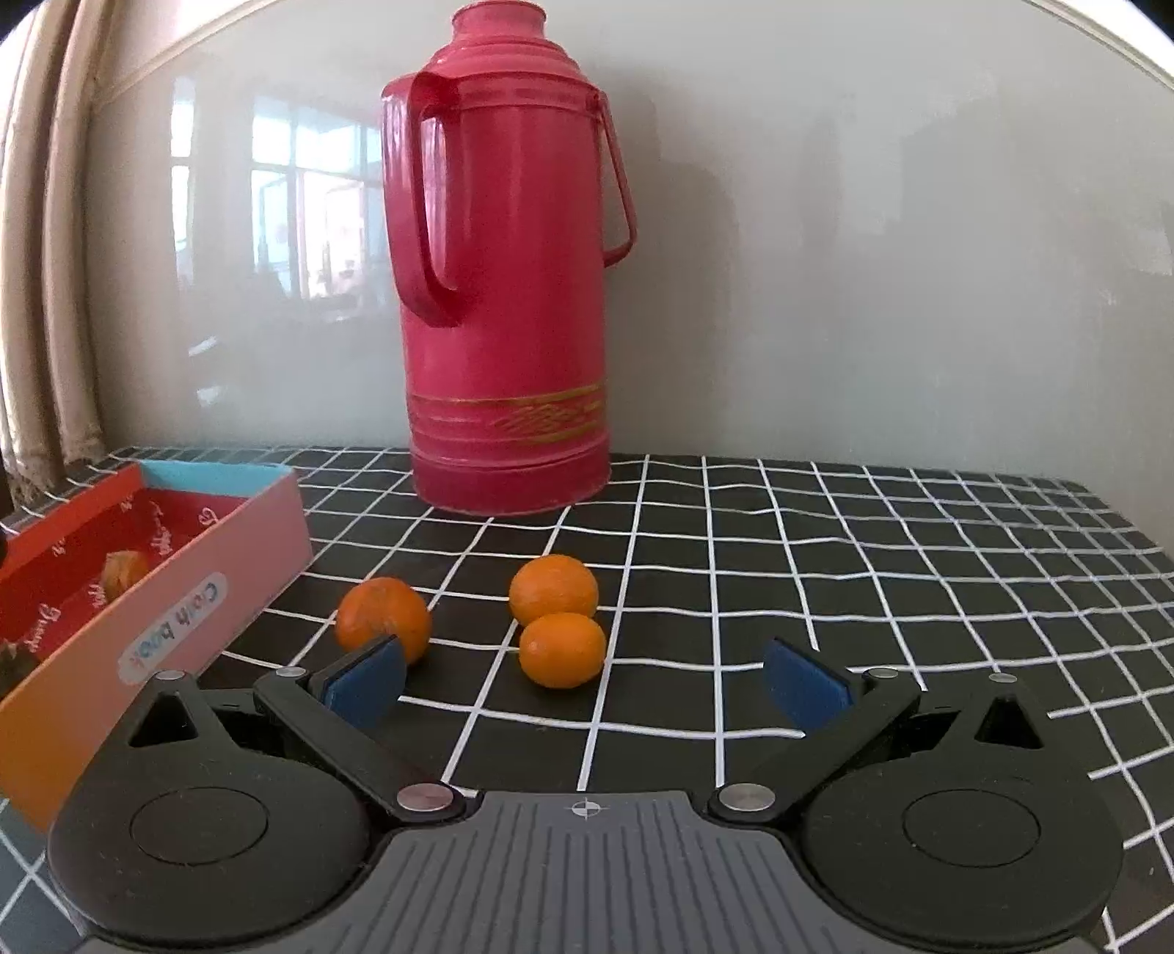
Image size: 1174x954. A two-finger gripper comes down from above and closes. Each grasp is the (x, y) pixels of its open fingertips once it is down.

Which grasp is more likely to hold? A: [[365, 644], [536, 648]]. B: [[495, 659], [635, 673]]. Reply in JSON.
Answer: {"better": "B", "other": "finger_hits_object"}

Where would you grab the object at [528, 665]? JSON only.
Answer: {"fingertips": [[500, 666], [627, 670]]}

